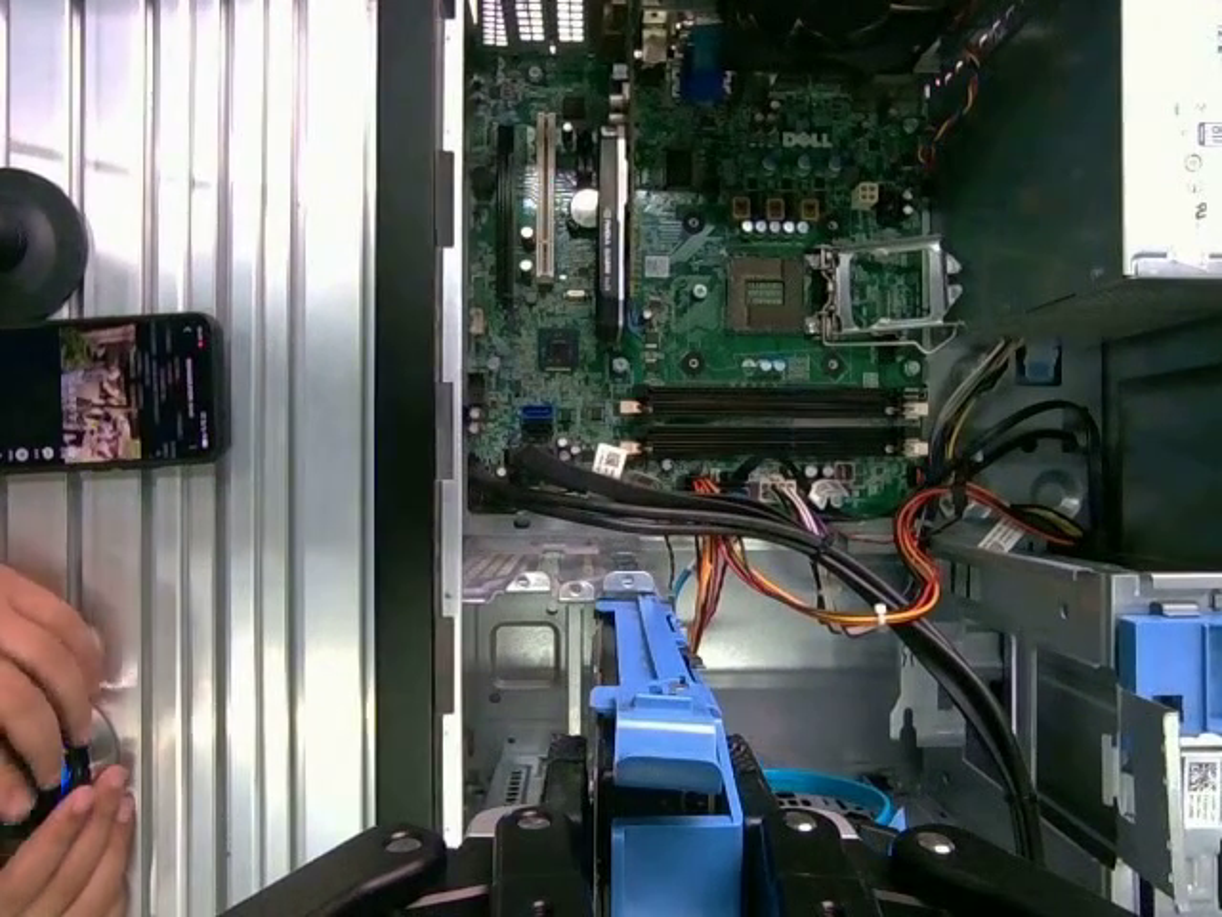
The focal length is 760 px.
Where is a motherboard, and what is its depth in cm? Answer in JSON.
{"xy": [694, 297], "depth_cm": 40.0}
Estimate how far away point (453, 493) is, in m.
0.246
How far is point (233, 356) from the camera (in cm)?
40.7
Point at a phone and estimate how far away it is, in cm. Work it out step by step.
Location: (100, 392)
Edges: (107, 320), (114, 467)
Size in the image = sqrt((114 - 107)^2 + (467 - 320)^2) = 147 px
Physical size ≈ 7.7 cm
Depth = focal length * physical size / size in the image = 760 * 7.7 / 147 = 39.8 cm
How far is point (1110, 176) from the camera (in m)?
0.272
